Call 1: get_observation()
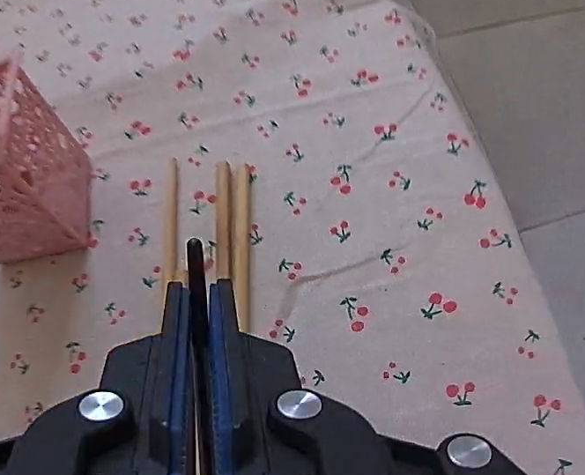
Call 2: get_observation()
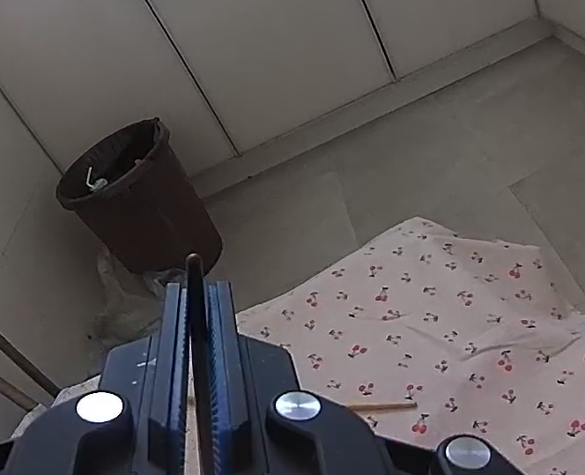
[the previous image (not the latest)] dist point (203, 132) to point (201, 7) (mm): 117
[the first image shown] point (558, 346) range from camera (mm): 245
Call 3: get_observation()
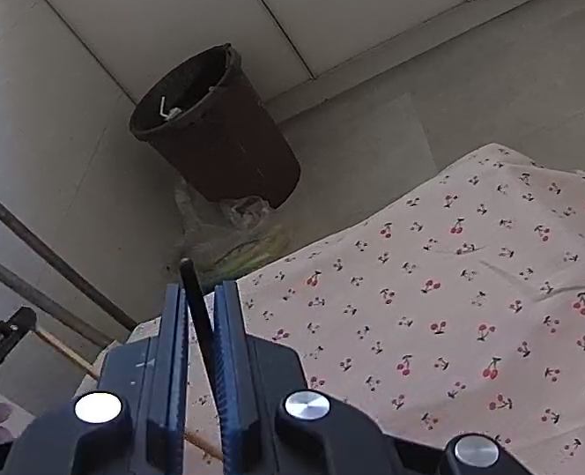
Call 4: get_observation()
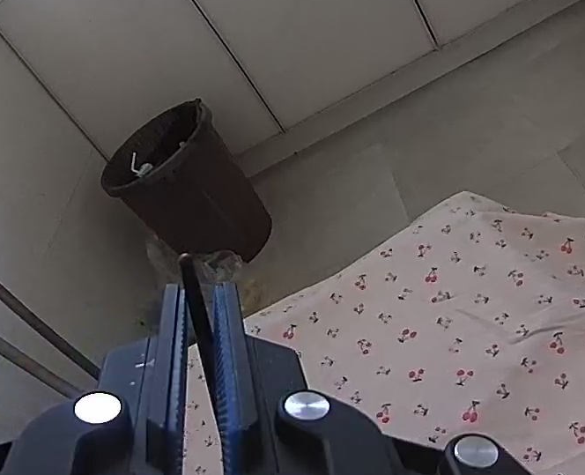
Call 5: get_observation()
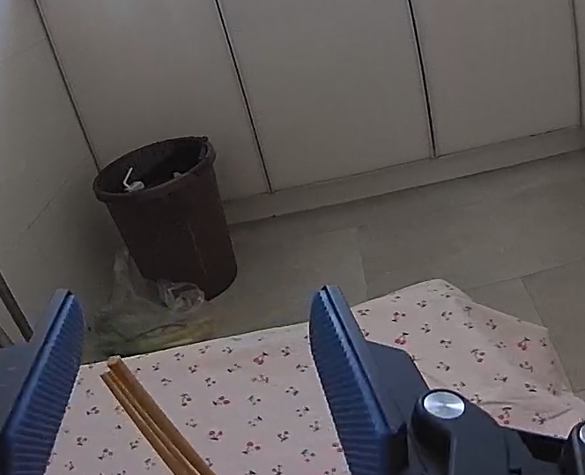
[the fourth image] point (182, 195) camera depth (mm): 979
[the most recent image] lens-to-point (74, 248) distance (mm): 1094
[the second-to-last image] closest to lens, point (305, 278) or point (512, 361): point (512, 361)
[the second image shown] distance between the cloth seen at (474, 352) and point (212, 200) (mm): 962
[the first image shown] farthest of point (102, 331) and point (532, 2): point (532, 2)
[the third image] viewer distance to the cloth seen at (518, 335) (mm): 393
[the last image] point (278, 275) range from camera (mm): 1179
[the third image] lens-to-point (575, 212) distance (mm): 467
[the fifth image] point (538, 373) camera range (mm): 533
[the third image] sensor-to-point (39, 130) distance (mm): 907
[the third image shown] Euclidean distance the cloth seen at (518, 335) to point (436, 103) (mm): 762
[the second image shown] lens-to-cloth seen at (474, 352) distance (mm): 437
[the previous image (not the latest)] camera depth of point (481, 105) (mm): 1069
